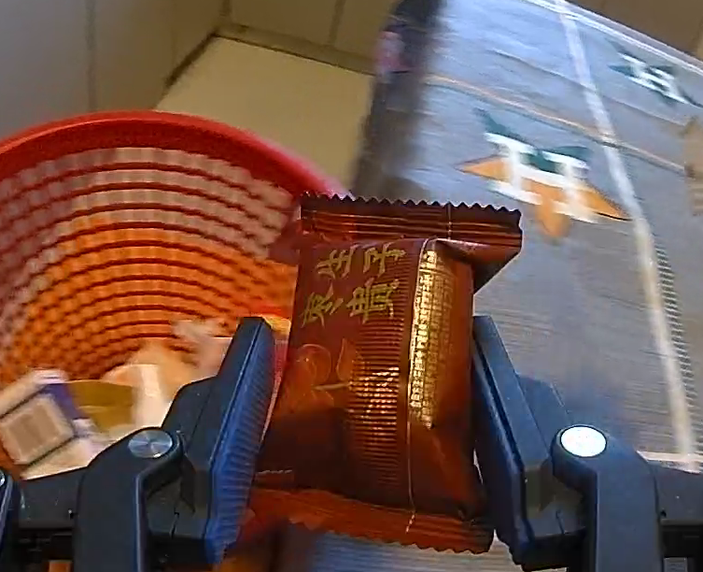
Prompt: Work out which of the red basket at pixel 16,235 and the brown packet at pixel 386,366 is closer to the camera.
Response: the brown packet

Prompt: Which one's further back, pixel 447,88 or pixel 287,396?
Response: pixel 447,88

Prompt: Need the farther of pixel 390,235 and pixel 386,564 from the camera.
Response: pixel 386,564

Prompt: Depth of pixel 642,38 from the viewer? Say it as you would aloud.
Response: fifty-four centimetres

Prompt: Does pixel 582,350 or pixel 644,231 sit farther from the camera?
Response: pixel 644,231

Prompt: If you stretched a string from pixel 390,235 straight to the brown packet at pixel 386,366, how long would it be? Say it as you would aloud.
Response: three centimetres

